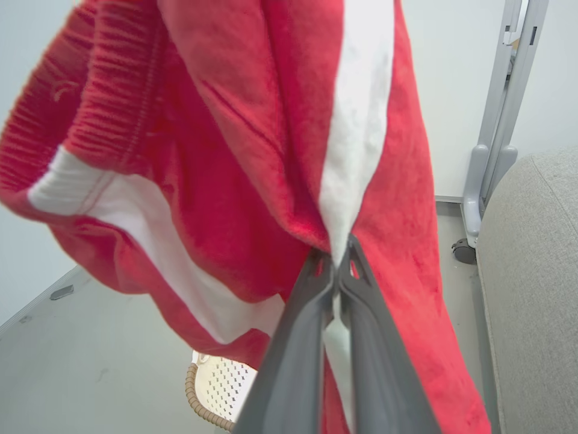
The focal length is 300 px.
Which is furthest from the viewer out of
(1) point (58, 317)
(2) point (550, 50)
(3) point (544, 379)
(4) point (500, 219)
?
(1) point (58, 317)

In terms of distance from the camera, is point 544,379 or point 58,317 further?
point 58,317

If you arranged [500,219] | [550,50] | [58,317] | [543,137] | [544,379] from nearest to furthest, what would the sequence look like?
[544,379] < [500,219] < [550,50] < [543,137] < [58,317]

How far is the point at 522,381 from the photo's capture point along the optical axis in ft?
0.959

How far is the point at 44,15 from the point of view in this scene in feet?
2.165

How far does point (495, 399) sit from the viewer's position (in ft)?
1.457

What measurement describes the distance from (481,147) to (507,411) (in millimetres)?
606

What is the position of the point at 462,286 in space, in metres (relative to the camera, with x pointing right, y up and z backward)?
(0.400, -0.163, -0.642)

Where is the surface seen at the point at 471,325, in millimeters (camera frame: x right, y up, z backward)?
(371, -223, -560)

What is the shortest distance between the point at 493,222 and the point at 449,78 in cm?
38.1

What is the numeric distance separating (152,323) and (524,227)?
0.759 metres

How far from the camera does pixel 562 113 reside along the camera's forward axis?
0.600 metres

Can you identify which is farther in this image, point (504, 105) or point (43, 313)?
point (43, 313)

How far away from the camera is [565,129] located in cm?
61.4

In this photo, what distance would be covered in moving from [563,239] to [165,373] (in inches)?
27.31

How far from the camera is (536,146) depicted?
0.655 meters

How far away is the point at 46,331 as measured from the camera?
75.3 centimetres

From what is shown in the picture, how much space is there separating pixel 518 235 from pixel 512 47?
477mm

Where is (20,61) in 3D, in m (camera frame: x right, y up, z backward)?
(-0.552, 0.319, -0.641)

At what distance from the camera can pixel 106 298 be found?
813mm

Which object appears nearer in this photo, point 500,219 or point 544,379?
point 544,379

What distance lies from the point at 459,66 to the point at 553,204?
44.9cm

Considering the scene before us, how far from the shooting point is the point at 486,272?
0.477 metres
